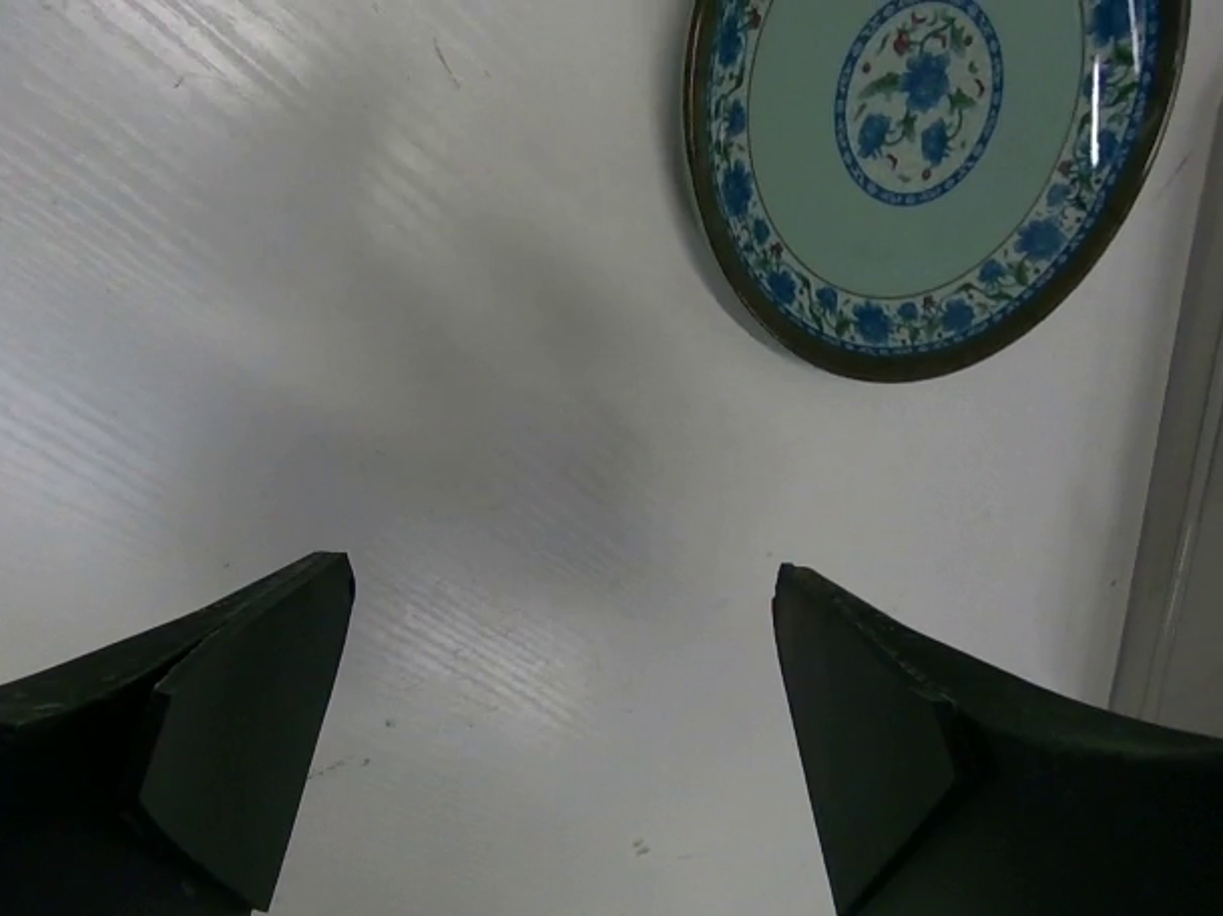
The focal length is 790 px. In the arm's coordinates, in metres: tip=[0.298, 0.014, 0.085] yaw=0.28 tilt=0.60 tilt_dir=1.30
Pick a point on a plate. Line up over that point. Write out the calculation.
Plate: pixel (916, 169)
Spot straight below the gripper: (476, 454)
Offset right in the picture ≈ 0.126 m
Offset up in the picture ≈ 0.073 m
Picture right, in the arm's axes = (cos(yaw), sin(yaw)) = (cos(0.28), sin(0.28)) = (0.961, 0.276)
Picture up, in the arm's axes = (-sin(yaw), cos(yaw)) = (-0.276, 0.961)
Move = offset right × picture right + offset up × picture up = 0.126 × (0.961, 0.276) + 0.073 × (-0.276, 0.961) = (0.101, 0.105) m
New position = tip + move = (0.298, 0.014) + (0.101, 0.105) = (0.399, 0.119) m
Length of the move = √(0.101² + 0.105²) = 0.146 m
Lined up before moving (within 0.02 m)? 0.146 ≥ 0.02, so no
